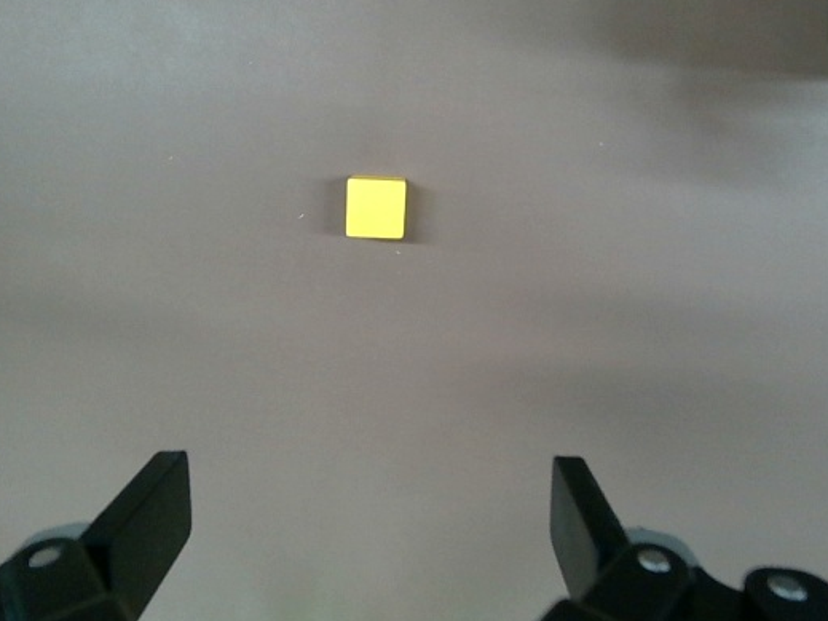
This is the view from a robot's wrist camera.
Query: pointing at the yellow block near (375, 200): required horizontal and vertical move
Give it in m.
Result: 0.021 metres left / 0.057 metres up.
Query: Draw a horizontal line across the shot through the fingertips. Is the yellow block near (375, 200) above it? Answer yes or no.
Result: Yes.
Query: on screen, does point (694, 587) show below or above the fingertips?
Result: Below.
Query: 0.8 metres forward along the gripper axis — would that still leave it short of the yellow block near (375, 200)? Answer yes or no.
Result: No.
